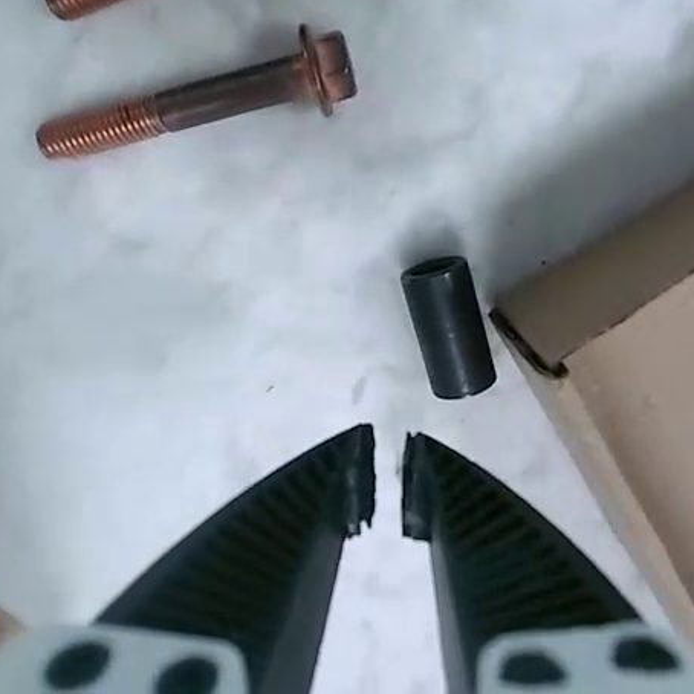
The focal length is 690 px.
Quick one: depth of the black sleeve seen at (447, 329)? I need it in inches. Approx. 6.7 inches
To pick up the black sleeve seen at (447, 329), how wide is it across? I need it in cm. Approx. 1.7 centimeters
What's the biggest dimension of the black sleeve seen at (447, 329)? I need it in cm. Approx. 3.6 centimeters
